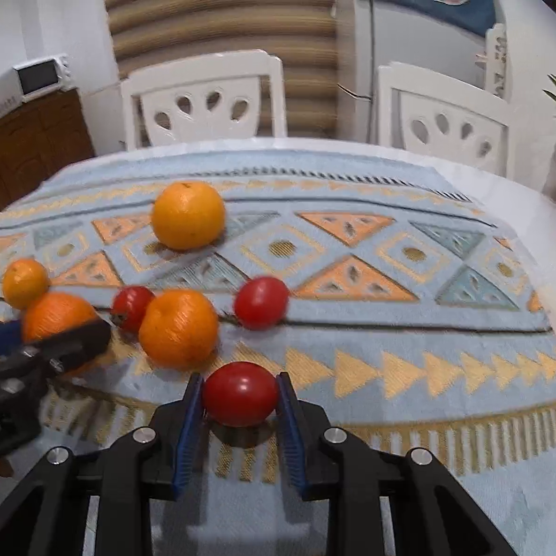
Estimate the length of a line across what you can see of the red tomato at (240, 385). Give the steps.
Physical span ≈ 2.6 cm
Edge pixels: (240, 361), (240, 426)
Span in pixels = 426 − 361 = 65 px
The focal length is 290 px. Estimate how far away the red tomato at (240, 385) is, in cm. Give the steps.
Depth = focal length × physical span ÷ span in pixels = 290 × 2.6 ÷ 65 = 11.6 cm
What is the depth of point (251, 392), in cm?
10.6
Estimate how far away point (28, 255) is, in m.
0.250
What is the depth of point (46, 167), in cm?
115.6
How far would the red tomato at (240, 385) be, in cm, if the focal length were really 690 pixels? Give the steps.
Depth = focal length × physical span ÷ span in pixels = 690 × 2.6 ÷ 65 = 27.6 cm
